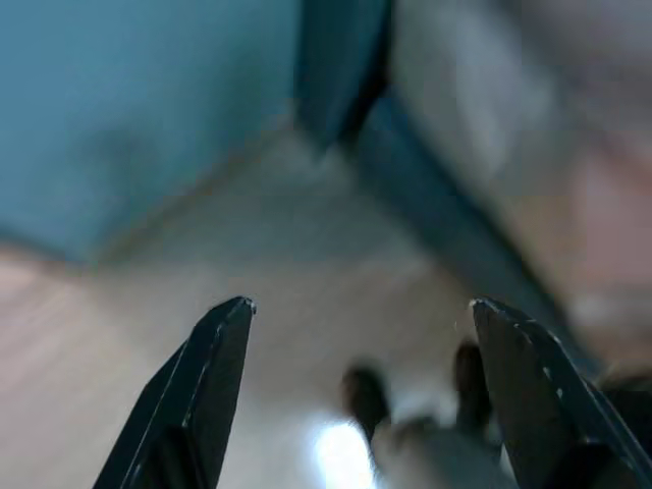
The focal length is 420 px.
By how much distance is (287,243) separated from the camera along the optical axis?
0.797 meters

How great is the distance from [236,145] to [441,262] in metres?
0.454

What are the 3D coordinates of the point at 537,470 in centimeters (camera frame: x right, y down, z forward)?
(4.0, 4.3, 7.7)

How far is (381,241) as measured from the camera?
81.7cm

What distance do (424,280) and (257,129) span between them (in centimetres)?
43.7

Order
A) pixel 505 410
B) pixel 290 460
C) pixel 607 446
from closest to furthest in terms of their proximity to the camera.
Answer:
pixel 607 446 < pixel 505 410 < pixel 290 460

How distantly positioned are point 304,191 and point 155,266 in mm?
315

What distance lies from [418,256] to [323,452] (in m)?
0.396

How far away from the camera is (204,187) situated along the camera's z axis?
0.813 meters

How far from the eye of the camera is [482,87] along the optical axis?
0.388 meters

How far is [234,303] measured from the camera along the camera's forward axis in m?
0.101

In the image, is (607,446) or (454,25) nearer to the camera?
(607,446)

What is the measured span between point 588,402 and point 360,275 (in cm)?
72.3

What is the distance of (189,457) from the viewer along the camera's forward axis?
0.070 m

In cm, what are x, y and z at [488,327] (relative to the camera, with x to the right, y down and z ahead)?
(4.1, 2.1, 10.5)

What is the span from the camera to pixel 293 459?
602mm

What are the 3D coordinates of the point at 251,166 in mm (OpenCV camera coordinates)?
(-152, -154, 831)

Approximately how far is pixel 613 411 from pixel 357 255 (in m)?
0.734

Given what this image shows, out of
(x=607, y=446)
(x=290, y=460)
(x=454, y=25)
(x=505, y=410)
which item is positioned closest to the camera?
(x=607, y=446)

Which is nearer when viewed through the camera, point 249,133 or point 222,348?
point 222,348

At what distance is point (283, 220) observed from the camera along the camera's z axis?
80.8 cm

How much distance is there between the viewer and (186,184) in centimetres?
81.4
